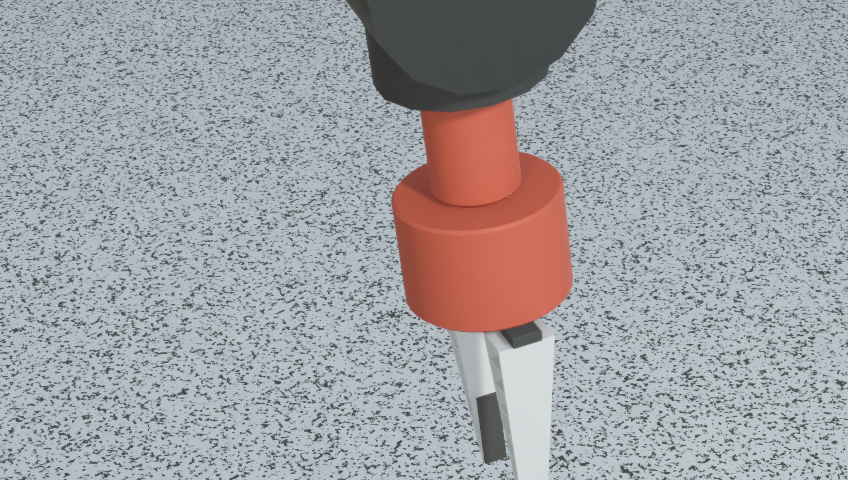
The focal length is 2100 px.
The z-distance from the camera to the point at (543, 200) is 99 centimeters.
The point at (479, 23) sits 91 centimeters from the camera.
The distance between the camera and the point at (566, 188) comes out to 315 centimeters.
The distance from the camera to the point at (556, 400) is 265 centimeters.
